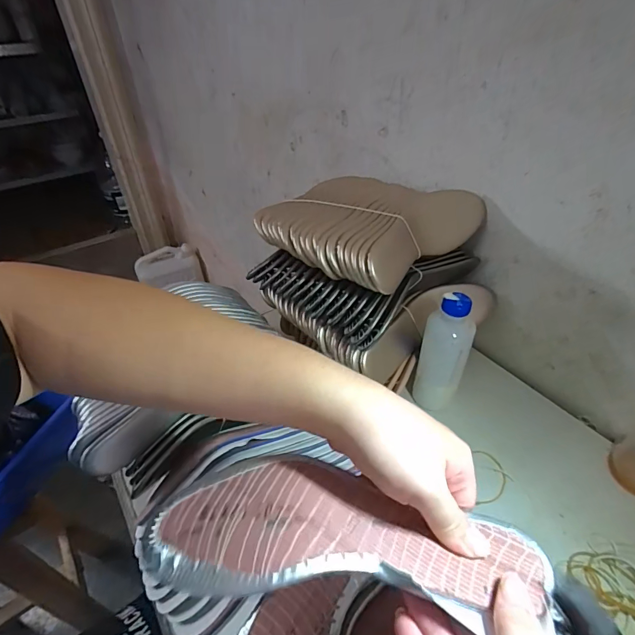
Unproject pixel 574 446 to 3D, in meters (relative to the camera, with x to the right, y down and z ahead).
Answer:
(0.321, 0.161, 0.493)

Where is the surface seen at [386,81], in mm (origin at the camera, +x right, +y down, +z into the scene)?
(97, -332, 560)

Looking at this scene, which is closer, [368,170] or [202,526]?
[202,526]

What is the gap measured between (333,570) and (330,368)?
0.107 metres

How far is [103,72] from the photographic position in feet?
5.486

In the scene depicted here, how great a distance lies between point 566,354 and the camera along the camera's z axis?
1.650 feet

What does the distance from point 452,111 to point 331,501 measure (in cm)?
47.6

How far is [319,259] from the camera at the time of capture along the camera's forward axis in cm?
44.6

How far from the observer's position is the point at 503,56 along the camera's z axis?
42.1cm

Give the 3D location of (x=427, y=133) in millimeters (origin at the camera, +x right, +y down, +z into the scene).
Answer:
(150, -251, 542)

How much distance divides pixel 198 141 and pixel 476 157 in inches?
42.81

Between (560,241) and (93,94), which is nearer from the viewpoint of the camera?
(560,241)

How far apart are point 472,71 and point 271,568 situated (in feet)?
1.718

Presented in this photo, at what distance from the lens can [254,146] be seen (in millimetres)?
1124

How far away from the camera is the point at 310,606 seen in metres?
0.324

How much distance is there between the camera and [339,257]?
1.392 feet

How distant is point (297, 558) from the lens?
0.212 metres

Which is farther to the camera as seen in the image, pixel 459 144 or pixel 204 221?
pixel 204 221

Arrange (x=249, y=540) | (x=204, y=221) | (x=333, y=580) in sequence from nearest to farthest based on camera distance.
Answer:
(x=249, y=540), (x=333, y=580), (x=204, y=221)

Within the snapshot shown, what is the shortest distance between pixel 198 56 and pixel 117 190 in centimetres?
115.8

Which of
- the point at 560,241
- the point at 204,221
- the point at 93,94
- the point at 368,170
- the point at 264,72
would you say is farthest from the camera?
the point at 93,94

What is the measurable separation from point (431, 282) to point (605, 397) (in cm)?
25.0

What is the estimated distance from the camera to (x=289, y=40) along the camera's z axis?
2.479ft
